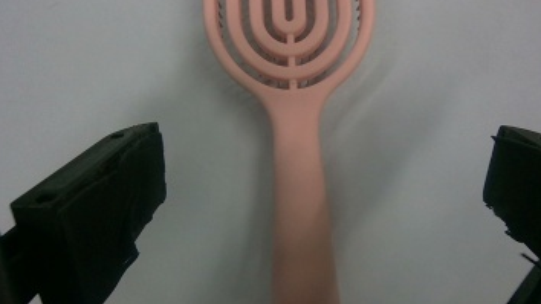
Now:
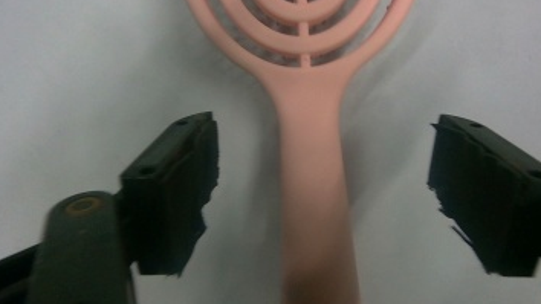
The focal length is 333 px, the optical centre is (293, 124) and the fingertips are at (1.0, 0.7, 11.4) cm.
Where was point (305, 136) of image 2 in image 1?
[292, 145]
